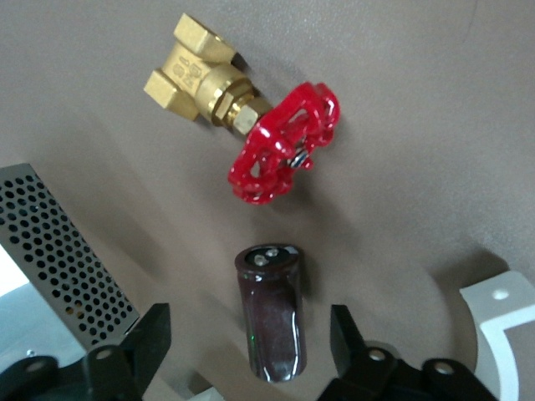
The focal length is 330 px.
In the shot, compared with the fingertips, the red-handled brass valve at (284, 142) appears higher.
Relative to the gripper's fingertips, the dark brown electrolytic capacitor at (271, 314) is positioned 11 mm right, 15 mm up and 20 mm back.
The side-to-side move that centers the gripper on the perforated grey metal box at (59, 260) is 98 mm left.
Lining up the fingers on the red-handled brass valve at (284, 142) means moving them 15 mm right and 87 mm up.
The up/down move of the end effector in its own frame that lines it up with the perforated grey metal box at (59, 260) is 33 mm up.
